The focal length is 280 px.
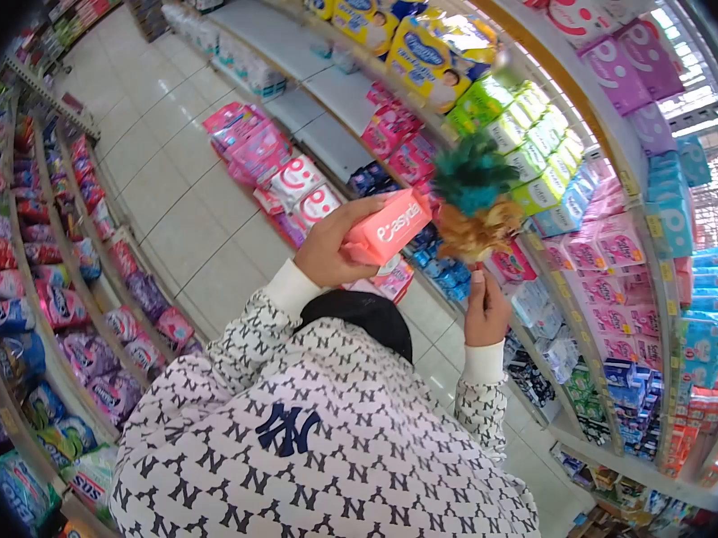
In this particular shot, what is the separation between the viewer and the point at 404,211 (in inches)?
13.06

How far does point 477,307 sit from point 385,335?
0.193 m

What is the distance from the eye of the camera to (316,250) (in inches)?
13.18

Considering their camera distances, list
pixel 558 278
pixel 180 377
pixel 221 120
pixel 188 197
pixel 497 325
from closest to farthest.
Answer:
pixel 180 377 → pixel 497 325 → pixel 558 278 → pixel 221 120 → pixel 188 197

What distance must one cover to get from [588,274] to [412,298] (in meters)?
0.853

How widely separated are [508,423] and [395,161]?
1.752 m

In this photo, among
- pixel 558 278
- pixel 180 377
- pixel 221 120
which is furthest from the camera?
pixel 221 120

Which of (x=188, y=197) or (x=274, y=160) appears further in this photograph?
(x=188, y=197)

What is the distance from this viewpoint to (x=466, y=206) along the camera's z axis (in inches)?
11.83

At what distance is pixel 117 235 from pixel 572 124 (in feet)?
5.938

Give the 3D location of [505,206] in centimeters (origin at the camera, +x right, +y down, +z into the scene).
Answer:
(18.1, -7.9, 30.3)

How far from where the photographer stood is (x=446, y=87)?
0.486 meters

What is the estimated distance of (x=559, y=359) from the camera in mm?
882

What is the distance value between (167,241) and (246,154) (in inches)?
26.54

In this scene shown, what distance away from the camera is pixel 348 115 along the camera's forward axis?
0.932m

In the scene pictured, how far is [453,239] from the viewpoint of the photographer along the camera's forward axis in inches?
12.91

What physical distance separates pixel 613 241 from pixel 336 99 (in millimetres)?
981

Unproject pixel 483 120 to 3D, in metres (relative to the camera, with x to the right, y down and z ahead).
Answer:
(0.265, -0.321, 0.488)

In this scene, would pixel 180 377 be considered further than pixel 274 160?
No

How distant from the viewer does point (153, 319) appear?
867 mm

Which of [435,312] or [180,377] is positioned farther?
[435,312]

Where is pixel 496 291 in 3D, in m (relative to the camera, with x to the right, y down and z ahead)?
(0.185, 0.030, 0.341)

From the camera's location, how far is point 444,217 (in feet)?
1.091
